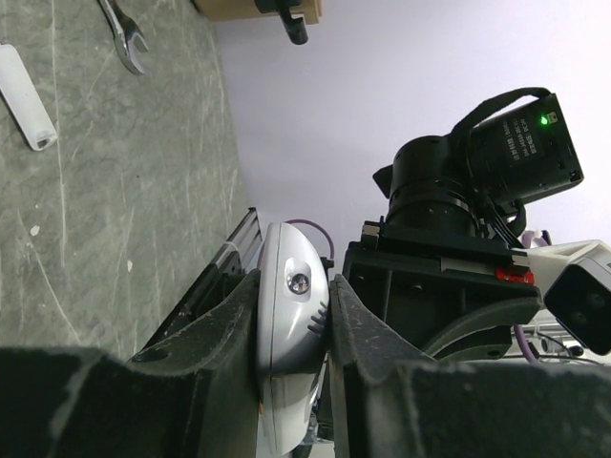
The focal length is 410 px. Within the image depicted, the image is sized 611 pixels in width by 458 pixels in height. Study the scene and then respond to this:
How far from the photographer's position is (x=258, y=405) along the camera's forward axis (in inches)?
4.63

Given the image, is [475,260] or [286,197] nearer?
[475,260]

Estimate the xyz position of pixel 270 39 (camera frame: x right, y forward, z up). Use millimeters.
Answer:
(-59, 710, 326)

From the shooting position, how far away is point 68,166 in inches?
11.59

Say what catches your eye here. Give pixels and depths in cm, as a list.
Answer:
- white battery cover (17, 81): 25.3 cm
- silver wrench (126, 33): 38.3 cm

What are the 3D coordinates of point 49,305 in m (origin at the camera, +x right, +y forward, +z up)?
(-0.162, 0.262, -0.049)

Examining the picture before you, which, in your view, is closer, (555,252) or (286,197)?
(555,252)

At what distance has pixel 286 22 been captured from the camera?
52.3 cm

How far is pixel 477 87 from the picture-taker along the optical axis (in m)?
0.71

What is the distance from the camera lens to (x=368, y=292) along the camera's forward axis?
0.679ft

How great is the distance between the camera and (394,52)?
2.282ft

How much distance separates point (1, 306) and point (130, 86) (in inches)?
9.48

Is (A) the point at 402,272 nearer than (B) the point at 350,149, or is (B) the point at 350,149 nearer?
(A) the point at 402,272

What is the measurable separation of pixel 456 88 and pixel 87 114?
600mm

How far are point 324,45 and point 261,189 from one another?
0.28 m

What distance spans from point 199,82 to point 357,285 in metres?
0.47

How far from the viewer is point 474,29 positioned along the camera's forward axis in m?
0.68

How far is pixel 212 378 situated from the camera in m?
0.07
